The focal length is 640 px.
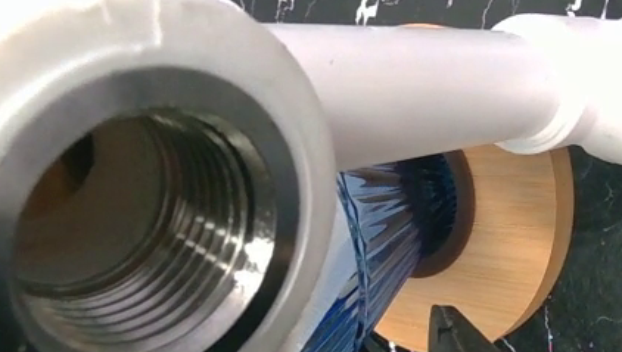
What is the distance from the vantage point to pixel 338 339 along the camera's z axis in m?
0.180

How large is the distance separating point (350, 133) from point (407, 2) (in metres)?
0.318

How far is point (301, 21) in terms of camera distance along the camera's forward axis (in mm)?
484

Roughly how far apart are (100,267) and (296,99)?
2.8cm

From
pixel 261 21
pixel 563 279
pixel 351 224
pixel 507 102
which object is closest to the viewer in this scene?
pixel 507 102

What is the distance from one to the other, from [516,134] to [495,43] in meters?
0.023

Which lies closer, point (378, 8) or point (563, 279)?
point (563, 279)

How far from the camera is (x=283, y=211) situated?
2.22 inches

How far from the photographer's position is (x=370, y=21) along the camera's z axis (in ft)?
1.417

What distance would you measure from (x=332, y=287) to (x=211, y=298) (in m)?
0.111

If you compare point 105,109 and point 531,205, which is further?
point 531,205

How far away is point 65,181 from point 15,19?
3.8cm

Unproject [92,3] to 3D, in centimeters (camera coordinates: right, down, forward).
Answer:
(-1.4, -1.1, 4.3)

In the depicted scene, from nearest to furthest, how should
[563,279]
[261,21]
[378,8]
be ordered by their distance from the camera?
[563,279] → [378,8] → [261,21]

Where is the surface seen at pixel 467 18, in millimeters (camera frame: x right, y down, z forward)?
(91, -90, 371)

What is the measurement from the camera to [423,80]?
0.389 ft

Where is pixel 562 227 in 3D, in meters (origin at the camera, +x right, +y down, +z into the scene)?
(0.077, 0.016, 0.188)

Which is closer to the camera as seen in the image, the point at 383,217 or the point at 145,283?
the point at 145,283

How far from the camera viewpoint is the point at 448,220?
0.701 ft

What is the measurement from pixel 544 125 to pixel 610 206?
0.195 meters

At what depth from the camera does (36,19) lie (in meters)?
0.042

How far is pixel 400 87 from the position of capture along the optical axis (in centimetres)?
11.4

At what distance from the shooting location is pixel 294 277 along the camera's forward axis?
0.195ft
